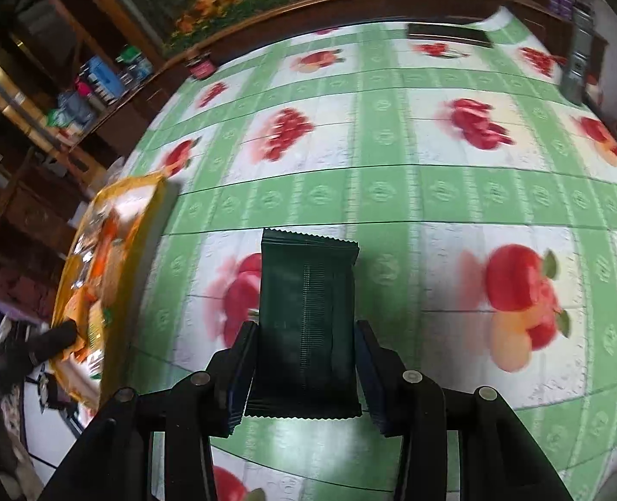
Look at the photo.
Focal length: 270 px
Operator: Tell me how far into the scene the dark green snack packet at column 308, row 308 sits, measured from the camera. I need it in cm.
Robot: 12 cm
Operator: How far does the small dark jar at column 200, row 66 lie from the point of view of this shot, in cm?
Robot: 47 cm
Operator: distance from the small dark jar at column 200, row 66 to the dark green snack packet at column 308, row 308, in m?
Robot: 0.63 m
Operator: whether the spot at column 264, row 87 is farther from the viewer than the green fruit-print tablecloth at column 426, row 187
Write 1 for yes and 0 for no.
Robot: 1
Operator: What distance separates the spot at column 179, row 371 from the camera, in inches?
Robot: 8 in
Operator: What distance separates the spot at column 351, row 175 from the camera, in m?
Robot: 0.23 m
